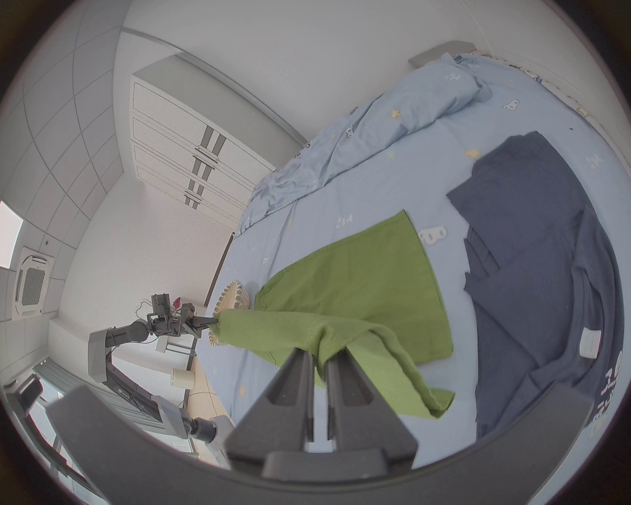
The camera sees pixel x=241, y=205 at a depth of 186.8 cm.
The camera sees pixel x=220, y=110 at a depth of 98.1 cm.
The camera sees pixel x=233, y=399 at a depth of 43.7 cm.
The camera sees pixel x=423, y=239 at a depth of 26.4 cm.
The camera sees pixel x=308, y=204 at a depth of 64.0 cm.
The camera sees pixel x=385, y=115 at a depth of 41.5 cm.
The actual distance between pixel x=385, y=115 and pixel x=468, y=280 is close to 51.7 cm.
Pixel x=468, y=280 appears at a camera distance of 18.6 cm.
